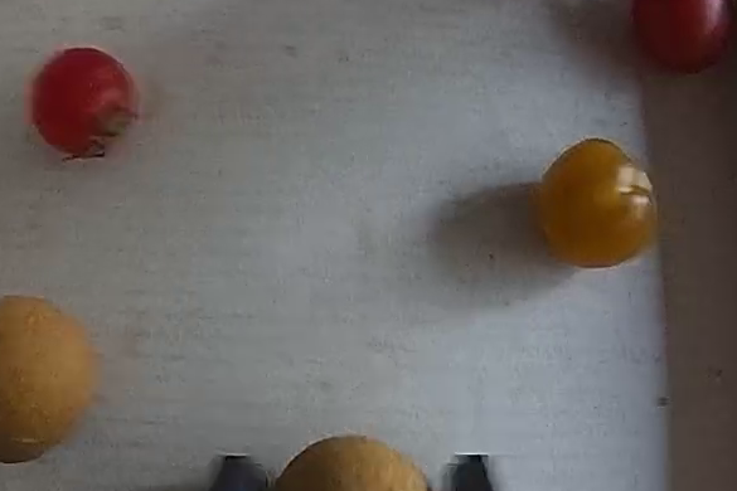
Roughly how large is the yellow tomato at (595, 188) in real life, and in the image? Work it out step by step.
Real span ≈ 2.2 cm
Opposite edges: (595, 139), (595, 266)
Span in the image = 266 - 139 = 127 px
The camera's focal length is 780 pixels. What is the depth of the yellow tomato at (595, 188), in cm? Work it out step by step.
Distance = focal length * real span / span in the image = 780 * 2.2 / 127 = 13.5 cm
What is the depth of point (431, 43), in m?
0.151
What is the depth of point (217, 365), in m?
0.133
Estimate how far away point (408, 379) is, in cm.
13.5
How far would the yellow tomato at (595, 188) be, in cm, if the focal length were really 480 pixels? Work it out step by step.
Distance = focal length * real span / span in the image = 480 * 2.2 / 127 = 8.3 cm
